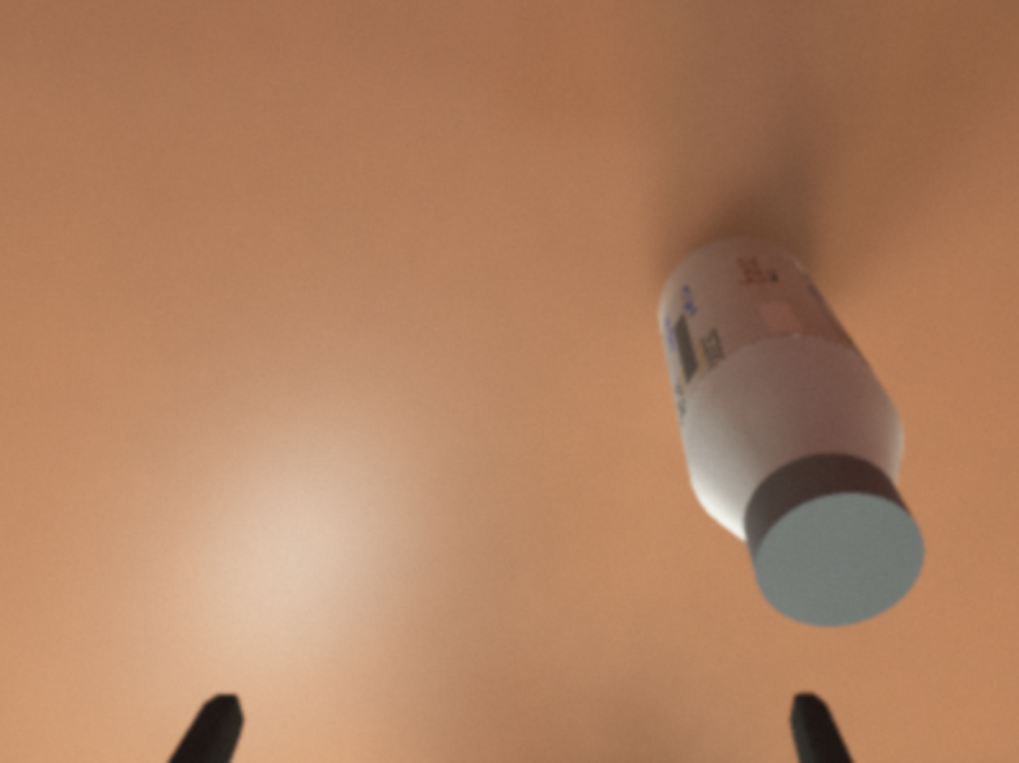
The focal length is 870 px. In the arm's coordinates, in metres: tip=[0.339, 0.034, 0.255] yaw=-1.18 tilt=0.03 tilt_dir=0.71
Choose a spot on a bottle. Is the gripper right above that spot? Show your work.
Bottle: pixel (789, 432)
Spot straight below the gripper: (556, 238)
Offset right in the image ≈ 0.047 m
Offset up in the image ≈ -0.007 m
Image right, in the arm's axes = (cos(yaw), sin(yaw)) = (cos(-1.18), sin(-1.18)) = (0.381, -0.925)
Image up, in the arm's axes = (-sin(yaw), cos(yaw)) = (0.925, 0.381)
Move = offset right · image right + offset up · image up = 0.047 · (0.381, -0.925) + (-0.007) · (0.925, 0.381) = (0.011, -0.046) m
Goal = tip + move = (0.339, 0.034) + (0.011, -0.046) = (0.350, -0.012) m
Distance to move = √(0.011² + (-0.046)²) = 0.047 m
Lined up (within 0.02 m)? 0.047 ≥ 0.02, so no
